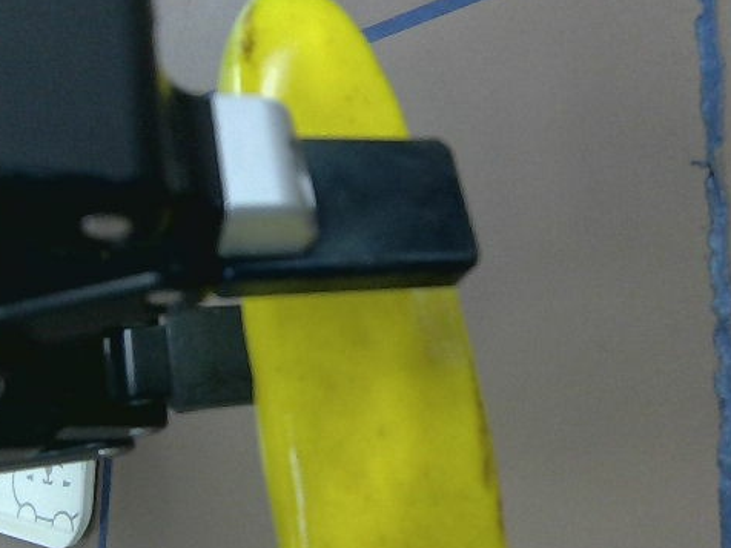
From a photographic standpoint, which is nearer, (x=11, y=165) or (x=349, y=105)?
(x=11, y=165)

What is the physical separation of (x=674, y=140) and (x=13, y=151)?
0.28m

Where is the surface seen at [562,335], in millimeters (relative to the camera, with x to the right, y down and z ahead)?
(85, 27, 313)

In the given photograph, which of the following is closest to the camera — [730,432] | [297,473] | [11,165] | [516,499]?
[11,165]

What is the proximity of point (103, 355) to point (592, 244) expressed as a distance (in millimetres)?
227

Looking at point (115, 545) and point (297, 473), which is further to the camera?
point (115, 545)

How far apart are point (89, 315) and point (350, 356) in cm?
4.8

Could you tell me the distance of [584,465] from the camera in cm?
29.8

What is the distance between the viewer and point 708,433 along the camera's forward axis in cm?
27.3

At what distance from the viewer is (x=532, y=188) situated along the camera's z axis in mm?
331

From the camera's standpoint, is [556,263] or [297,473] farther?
[556,263]

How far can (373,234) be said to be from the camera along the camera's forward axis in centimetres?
9.4

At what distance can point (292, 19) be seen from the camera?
130 mm

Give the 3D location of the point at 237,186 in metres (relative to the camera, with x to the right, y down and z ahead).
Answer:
(-0.015, -0.010, 0.082)

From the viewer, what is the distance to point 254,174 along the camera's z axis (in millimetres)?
84

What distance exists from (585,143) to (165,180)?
0.911 feet

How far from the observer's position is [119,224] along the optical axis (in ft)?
0.24

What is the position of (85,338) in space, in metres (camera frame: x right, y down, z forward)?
(-0.056, 0.013, 0.140)

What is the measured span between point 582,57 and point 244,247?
0.918 ft

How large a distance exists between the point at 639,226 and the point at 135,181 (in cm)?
26.8

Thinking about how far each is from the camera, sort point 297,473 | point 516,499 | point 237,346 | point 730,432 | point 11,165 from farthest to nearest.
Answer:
point 516,499 > point 730,432 > point 237,346 > point 297,473 > point 11,165

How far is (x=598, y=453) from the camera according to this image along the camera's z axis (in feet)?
0.97

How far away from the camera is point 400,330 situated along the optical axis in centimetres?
12.4
